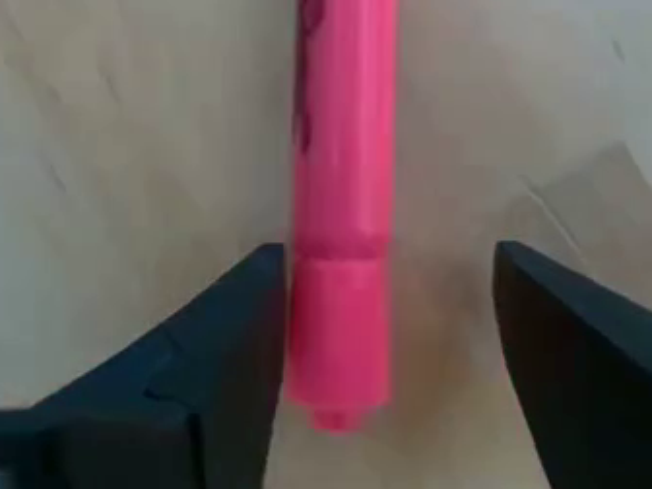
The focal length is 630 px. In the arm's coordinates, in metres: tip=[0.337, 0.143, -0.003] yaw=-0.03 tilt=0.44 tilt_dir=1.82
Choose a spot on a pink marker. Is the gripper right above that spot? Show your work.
Pink marker: at (346, 115)
Where the gripper would land: (403, 269)
Error right in the picture ≈ -0.009 m
Error up in the picture ≈ 0.027 m
Picture right, in the arm's axes = (cos(yaw), sin(yaw)) = (cos(-0.03), sin(-0.03)) = (1.000, -0.030)
Picture up, in the arm's axes = (-sin(yaw), cos(yaw)) = (0.030, 1.000)
Move = error right × picture right + error up × picture up = -0.009 × (1.000, -0.030) + 0.027 × (0.030, 1.000) = (-0.008, 0.027) m
Target = tip + move = (0.337, 0.143) + (-0.008, 0.027) = (0.329, 0.170) m
Distance to move = √((-0.008)² + 0.027²) = 0.028 m
Lined up (within 0.02 m)? 0.028 ≥ 0.02, so no
